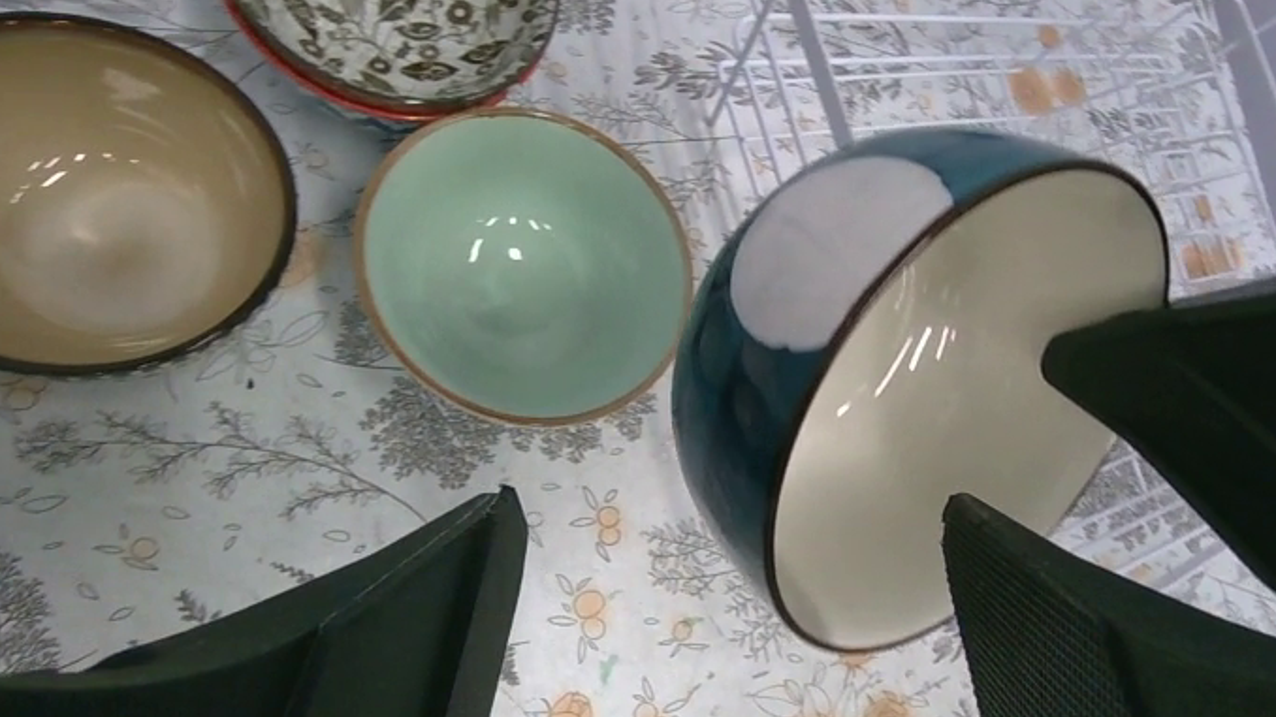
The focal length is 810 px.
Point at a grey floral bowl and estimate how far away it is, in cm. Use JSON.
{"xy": [390, 17], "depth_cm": 32.4}
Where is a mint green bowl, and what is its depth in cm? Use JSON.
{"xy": [524, 260], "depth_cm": 34.9}
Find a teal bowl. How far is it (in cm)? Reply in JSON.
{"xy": [768, 373], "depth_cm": 13.4}
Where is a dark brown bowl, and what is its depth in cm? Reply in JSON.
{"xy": [98, 194], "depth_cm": 28.1}
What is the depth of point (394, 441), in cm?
31.3
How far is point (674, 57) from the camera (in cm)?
41.0
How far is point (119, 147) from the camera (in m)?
0.272
